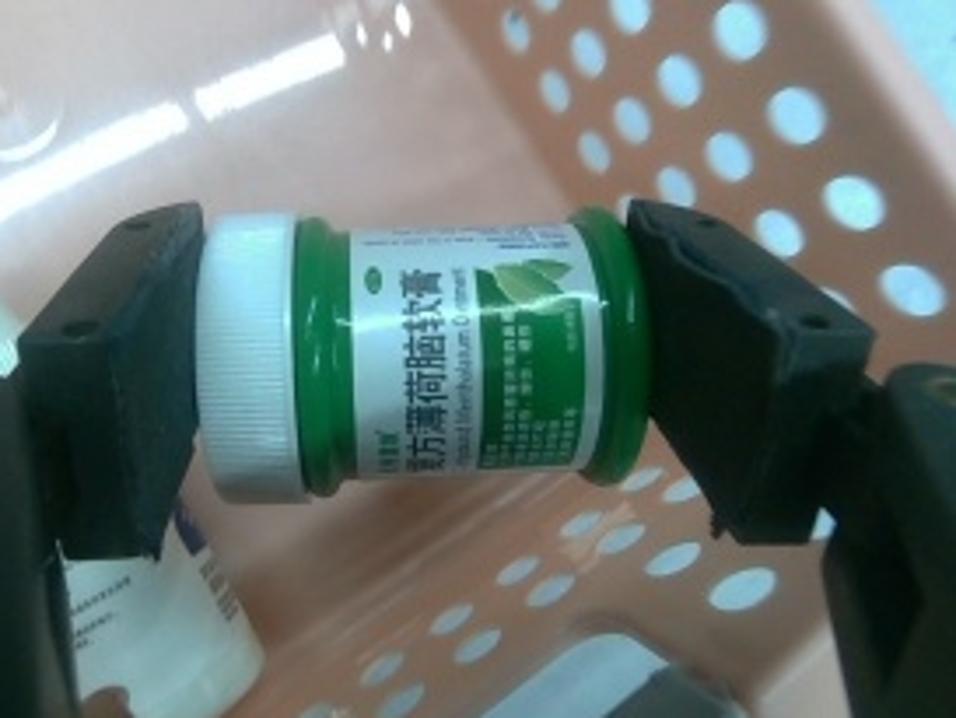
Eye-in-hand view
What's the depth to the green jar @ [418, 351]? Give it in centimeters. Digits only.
8.4

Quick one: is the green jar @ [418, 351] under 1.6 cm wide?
no

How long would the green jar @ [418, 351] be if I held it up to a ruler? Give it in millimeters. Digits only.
50

